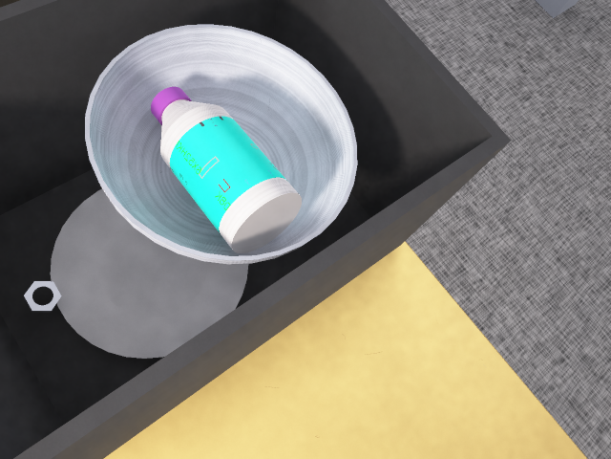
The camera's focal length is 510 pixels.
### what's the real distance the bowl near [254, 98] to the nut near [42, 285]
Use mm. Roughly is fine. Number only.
246

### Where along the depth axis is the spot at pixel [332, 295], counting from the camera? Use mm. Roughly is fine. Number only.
529

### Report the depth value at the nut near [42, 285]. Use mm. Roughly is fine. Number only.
440

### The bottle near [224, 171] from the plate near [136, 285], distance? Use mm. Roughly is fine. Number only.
210

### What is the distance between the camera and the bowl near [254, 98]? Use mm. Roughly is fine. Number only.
433

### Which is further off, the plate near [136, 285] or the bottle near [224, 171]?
plate

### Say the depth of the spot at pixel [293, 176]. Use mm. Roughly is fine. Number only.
424

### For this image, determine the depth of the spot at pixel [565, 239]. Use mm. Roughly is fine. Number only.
1703

